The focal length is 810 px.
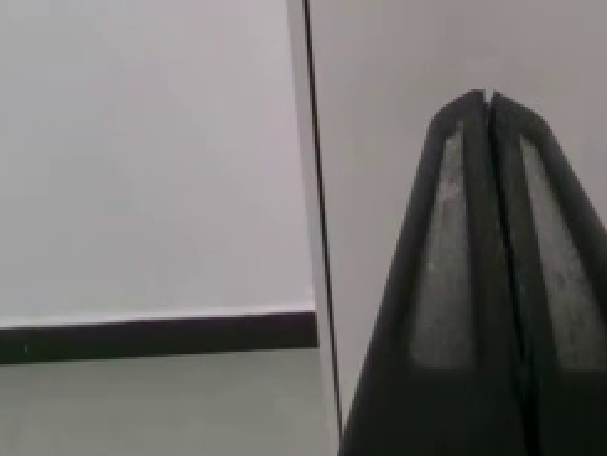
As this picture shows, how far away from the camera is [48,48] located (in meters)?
0.768

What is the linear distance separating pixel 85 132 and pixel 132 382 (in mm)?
367

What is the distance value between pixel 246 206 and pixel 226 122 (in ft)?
0.398

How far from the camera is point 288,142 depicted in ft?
2.753

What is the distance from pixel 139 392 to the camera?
3.483ft

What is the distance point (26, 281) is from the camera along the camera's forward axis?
1.000m

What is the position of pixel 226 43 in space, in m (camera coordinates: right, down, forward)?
(-0.070, -0.171, 0.760)

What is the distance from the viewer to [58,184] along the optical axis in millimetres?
891

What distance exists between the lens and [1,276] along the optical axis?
995 millimetres

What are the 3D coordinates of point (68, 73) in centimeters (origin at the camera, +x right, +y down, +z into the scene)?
(-21.7, -14.6, 78.8)

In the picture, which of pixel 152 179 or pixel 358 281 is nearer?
pixel 358 281

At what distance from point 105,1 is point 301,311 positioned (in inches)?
17.99

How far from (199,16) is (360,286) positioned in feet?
1.011

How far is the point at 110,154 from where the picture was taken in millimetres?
862

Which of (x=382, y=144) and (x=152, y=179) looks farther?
(x=152, y=179)

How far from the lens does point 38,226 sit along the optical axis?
3.077ft

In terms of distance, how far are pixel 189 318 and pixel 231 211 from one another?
186 millimetres

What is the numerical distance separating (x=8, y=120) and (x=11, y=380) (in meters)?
0.398

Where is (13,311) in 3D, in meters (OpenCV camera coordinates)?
(-0.339, 0.095, 1.038)

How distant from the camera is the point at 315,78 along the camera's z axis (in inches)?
17.77
